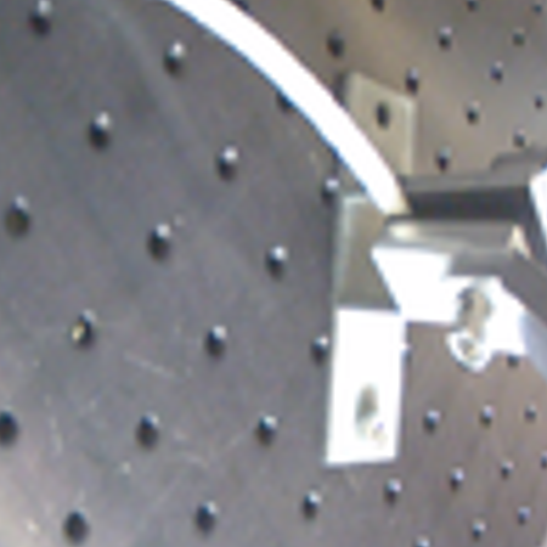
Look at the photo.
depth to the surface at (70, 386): 12.9 cm
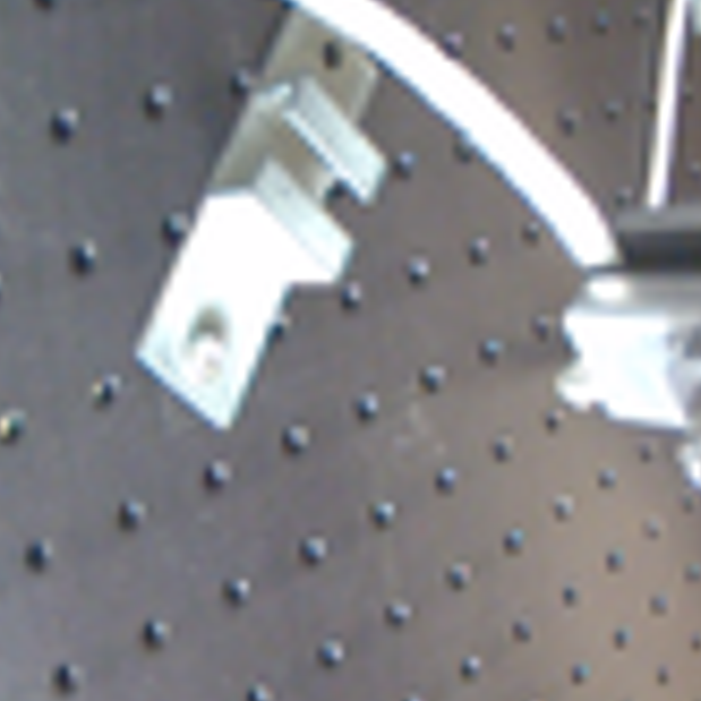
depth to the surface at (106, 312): 21.5 cm
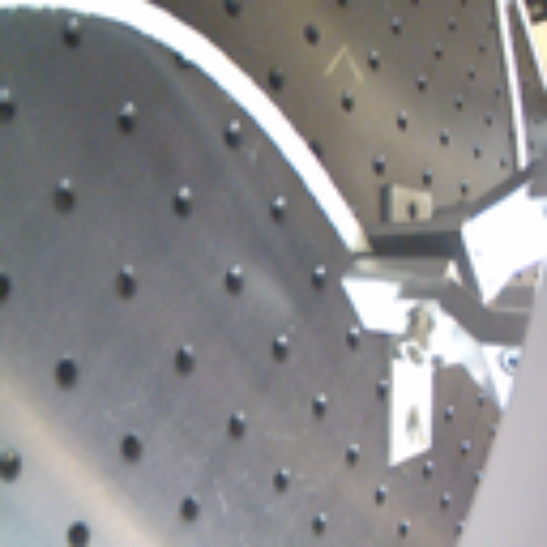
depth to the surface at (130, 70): 12.1 cm
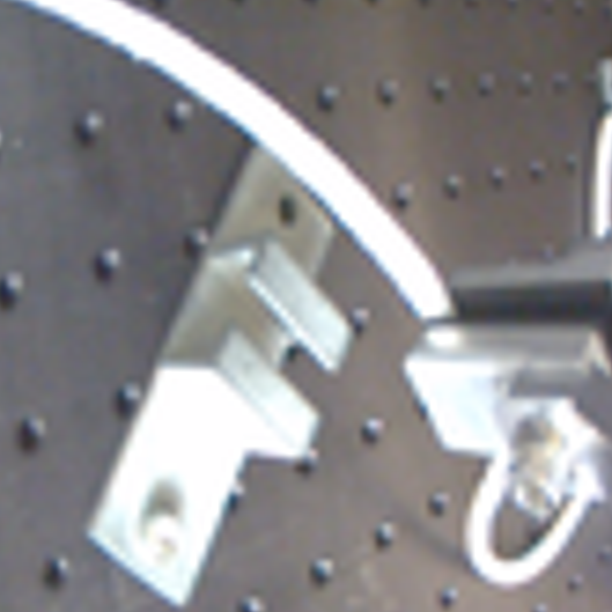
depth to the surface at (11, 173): 16.4 cm
